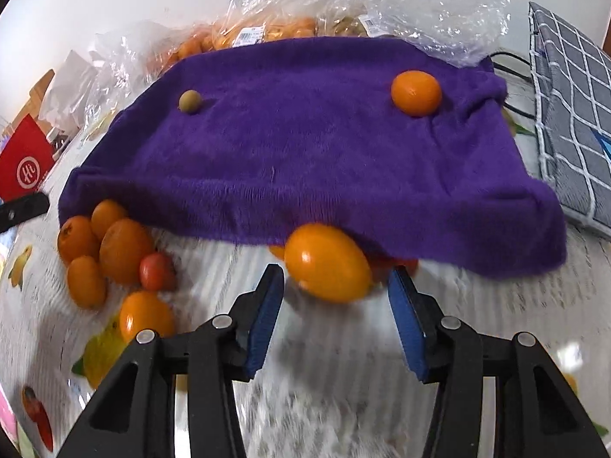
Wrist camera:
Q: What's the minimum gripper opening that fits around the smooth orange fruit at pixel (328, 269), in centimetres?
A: 4.2 cm.
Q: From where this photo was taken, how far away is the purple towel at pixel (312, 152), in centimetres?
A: 17.4 cm.
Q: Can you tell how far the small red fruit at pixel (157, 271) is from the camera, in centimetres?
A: 11.6 cm.
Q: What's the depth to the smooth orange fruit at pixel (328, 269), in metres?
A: 0.107 m.
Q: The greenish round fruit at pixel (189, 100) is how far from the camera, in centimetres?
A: 21.6 cm.
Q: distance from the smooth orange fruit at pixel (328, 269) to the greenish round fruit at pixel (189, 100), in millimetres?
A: 217 mm.
